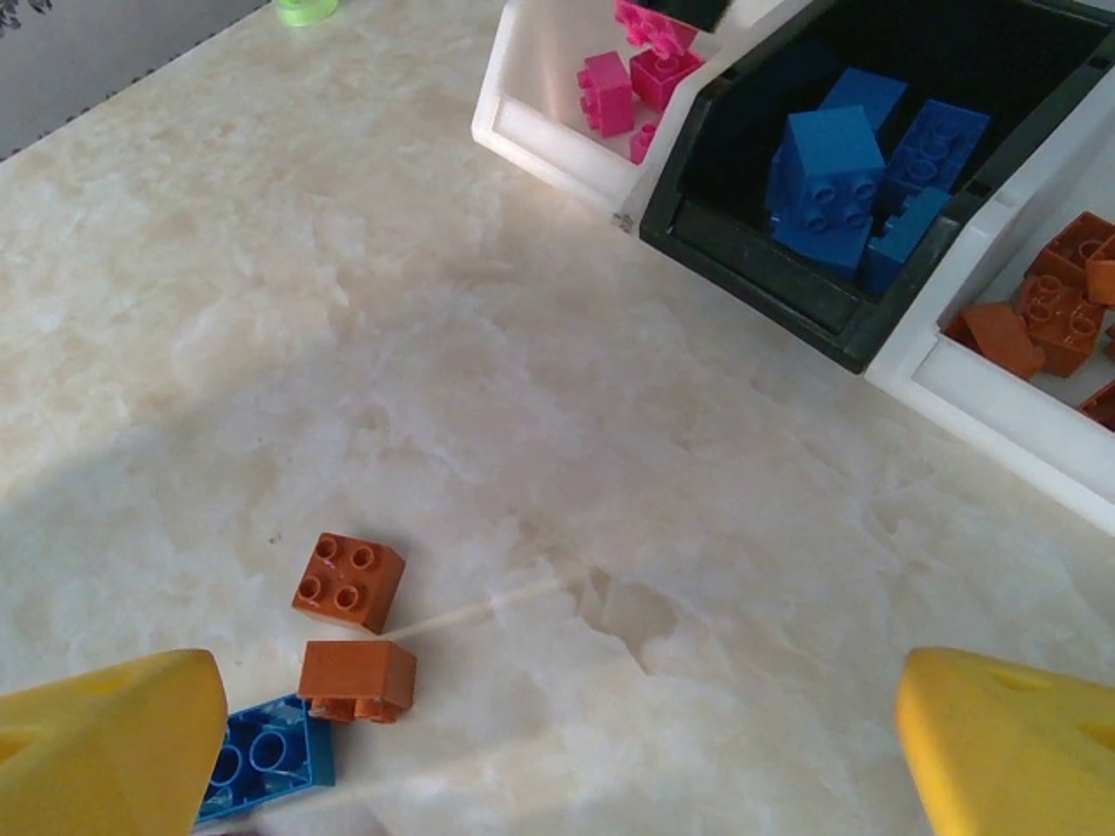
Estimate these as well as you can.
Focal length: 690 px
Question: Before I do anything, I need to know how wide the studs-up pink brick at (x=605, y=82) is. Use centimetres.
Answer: 2.8 centimetres

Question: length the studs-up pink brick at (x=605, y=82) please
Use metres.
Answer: 0.043 metres

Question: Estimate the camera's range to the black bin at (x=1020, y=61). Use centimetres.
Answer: 30.6 centimetres

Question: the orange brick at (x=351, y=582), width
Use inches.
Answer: 1.4 inches

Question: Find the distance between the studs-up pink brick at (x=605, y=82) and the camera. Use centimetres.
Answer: 37.2 centimetres

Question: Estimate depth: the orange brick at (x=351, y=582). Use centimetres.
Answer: 26.5 centimetres

